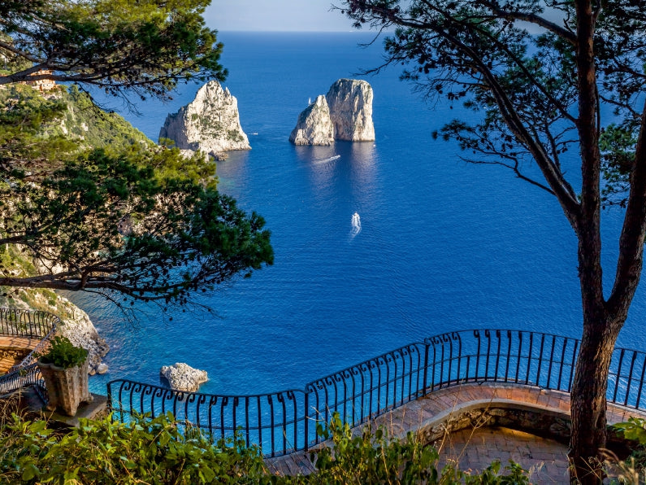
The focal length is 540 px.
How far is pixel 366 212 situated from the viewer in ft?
194

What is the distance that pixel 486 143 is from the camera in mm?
8287

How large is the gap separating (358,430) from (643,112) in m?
5.26

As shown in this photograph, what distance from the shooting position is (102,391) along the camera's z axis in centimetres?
3267

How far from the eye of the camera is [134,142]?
396 inches

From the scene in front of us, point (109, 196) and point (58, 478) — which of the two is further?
point (109, 196)

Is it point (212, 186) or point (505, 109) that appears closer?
point (505, 109)

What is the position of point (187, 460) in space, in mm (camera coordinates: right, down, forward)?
(-770, 1233, 3051)

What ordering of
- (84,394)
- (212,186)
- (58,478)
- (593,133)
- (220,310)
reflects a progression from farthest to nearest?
(220,310) → (212,186) → (84,394) → (593,133) → (58,478)

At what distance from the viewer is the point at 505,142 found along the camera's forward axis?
7912 mm

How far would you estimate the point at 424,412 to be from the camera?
7741 mm

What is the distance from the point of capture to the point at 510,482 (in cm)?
341

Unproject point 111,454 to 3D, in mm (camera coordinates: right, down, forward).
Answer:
(-1203, 1205, 3063)

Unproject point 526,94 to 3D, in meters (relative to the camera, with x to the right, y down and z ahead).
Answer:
(2.82, -2.05, 7.46)

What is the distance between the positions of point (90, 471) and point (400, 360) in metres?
31.8

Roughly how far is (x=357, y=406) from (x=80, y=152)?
1557 cm

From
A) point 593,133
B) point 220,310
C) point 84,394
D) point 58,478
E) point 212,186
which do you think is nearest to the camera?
point 58,478

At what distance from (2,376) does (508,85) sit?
9434 millimetres

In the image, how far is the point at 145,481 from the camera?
2968 mm

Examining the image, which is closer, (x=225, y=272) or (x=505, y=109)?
(x=505, y=109)

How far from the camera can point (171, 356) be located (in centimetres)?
3654

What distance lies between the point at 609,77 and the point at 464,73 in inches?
93.2

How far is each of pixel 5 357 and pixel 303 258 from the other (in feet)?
123
